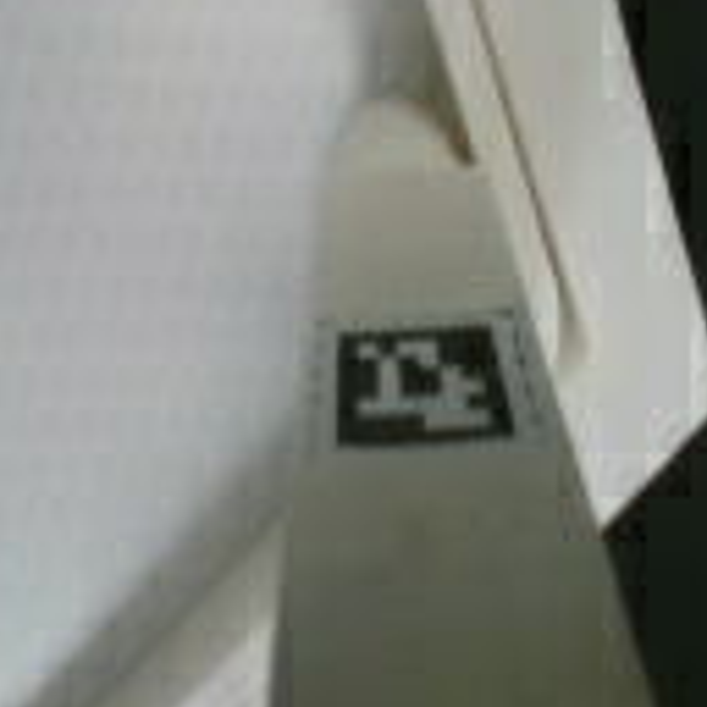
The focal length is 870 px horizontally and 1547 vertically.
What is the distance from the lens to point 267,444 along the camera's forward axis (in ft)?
0.638

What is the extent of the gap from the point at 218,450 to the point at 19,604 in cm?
4.9

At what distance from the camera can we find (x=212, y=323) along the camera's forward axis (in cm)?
18.9

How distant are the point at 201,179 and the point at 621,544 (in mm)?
108

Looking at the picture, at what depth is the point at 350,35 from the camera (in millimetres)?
179

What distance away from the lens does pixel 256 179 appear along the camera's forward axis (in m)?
0.184

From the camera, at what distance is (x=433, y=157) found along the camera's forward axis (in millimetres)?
169

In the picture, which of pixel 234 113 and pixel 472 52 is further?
pixel 234 113

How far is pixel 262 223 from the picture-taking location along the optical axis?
18.5 centimetres

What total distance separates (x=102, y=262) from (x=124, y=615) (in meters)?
0.047

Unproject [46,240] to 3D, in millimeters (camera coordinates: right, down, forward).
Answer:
(-64, -13, 185)

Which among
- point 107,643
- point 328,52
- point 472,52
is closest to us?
point 472,52

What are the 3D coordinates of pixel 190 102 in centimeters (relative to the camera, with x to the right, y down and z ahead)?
(-3.3, -2.9, 18.0)

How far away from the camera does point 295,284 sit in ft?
0.618

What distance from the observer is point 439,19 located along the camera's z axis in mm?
155

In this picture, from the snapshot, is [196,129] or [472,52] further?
[196,129]

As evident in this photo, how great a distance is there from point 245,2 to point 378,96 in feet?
0.095

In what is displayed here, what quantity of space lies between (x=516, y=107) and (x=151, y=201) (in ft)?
0.252

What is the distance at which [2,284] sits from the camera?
186mm

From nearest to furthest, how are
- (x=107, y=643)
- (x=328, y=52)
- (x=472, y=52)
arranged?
(x=472, y=52)
(x=328, y=52)
(x=107, y=643)

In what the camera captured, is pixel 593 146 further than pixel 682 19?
No

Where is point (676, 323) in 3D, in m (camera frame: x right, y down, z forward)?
(0.062, -0.003, 0.165)

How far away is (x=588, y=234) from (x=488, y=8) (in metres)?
0.031
